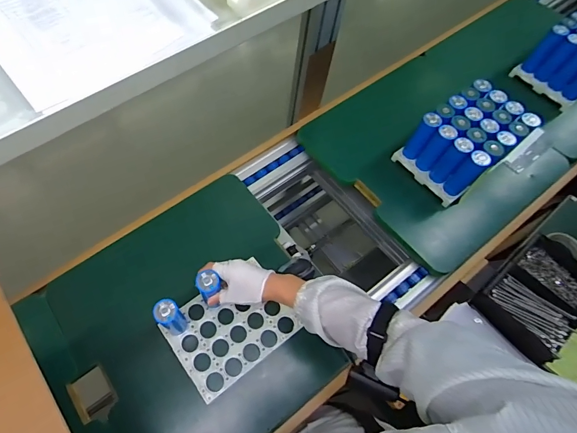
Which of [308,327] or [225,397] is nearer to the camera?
[308,327]

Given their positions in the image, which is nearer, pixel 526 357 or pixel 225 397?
pixel 225 397

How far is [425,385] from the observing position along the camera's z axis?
0.422m

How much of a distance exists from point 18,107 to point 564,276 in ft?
3.315

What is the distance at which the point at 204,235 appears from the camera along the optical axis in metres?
0.796

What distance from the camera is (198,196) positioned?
0.835 m

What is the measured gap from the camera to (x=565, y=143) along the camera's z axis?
3.318ft

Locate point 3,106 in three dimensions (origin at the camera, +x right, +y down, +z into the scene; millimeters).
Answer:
(-244, -94, 285)

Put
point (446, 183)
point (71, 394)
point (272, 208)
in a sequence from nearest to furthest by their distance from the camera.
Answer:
point (71, 394)
point (446, 183)
point (272, 208)

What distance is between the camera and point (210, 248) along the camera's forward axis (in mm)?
786

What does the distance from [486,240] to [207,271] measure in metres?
0.671

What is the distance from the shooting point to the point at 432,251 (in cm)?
85.5

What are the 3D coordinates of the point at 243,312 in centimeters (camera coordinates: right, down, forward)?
(-9.3, 19.3, 72.9)

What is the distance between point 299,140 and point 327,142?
75mm

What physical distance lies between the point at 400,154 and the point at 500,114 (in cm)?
21.6

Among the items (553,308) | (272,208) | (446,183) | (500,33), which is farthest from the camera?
(272,208)

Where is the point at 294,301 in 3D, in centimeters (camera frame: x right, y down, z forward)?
(0.8, 13.9, 60.0)

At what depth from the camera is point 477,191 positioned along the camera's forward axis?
0.950 metres

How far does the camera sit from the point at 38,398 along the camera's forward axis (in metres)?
0.444

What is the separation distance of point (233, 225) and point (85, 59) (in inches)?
21.66

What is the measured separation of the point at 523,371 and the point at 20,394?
581mm

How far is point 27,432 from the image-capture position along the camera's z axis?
0.426 m
